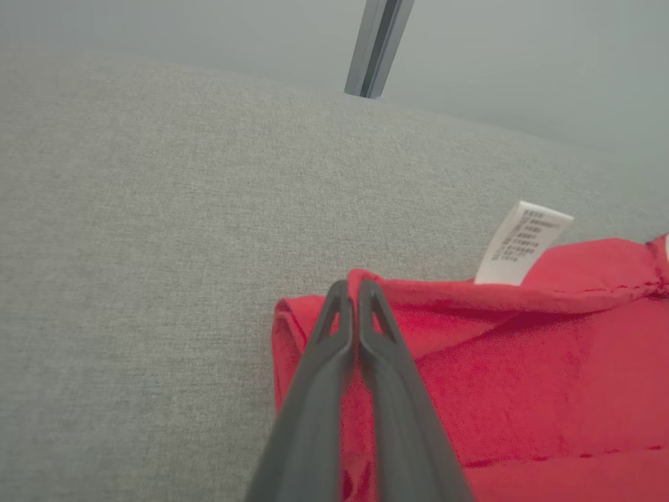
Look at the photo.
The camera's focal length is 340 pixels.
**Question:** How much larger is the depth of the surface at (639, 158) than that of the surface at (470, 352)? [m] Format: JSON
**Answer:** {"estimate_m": 0.625}

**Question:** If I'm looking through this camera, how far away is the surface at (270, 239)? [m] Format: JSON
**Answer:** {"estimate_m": 0.193}

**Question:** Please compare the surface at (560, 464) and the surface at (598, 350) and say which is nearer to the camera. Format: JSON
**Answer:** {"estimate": "surface at (560, 464)"}

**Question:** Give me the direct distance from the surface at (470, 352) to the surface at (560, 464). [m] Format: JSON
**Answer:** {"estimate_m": 0.061}

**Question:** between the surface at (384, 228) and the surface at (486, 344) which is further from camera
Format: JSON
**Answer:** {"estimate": "surface at (384, 228)"}

